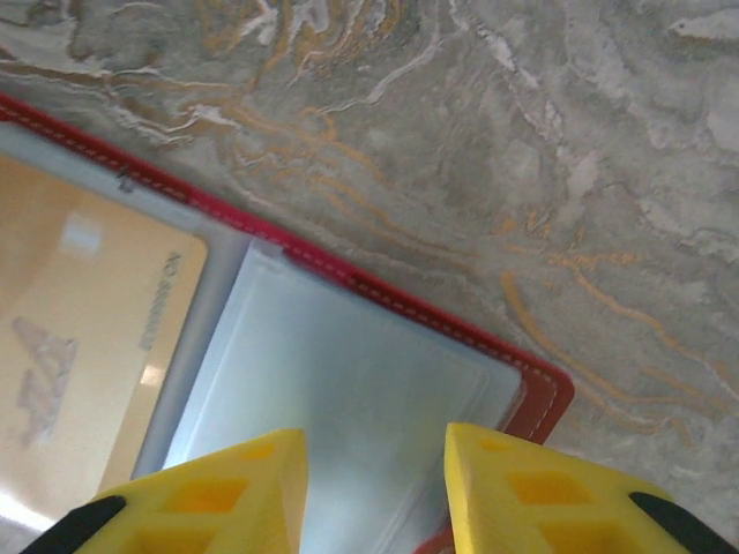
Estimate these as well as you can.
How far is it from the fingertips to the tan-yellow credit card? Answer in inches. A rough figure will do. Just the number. 3
